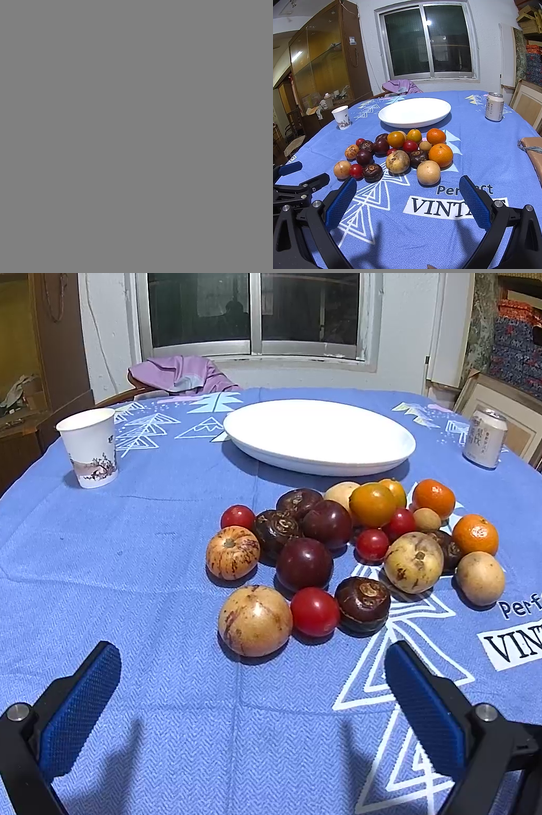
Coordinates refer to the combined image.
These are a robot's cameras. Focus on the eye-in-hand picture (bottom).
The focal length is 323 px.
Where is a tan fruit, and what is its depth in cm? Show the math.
Pixel: (256, 621)
Edges: (217, 621), (292, 621)
Size in the image = 292 − 217 = 75 px
Actual size ≈ 4.3 cm
Depth = focal length × actual size / size in the image = 323 × 4.3 / 75 = 18.5 cm
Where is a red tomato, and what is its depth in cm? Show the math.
Pixel: (314, 612)
Edges: (312, 586), (319, 639)
Size in the image = √((319 − 312)² + (639 − 586)²) = 53 px
Actual size ≈ 3.3 cm
Depth = focal length × actual size / size in the image = 323 × 3.3 / 53 = 20.1 cm
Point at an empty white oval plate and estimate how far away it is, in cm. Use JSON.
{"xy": [320, 436], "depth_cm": 43.7}
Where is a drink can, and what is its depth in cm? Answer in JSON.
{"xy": [485, 439], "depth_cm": 37.6}
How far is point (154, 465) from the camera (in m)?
0.39
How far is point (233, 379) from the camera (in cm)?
134.1
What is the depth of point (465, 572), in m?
0.21
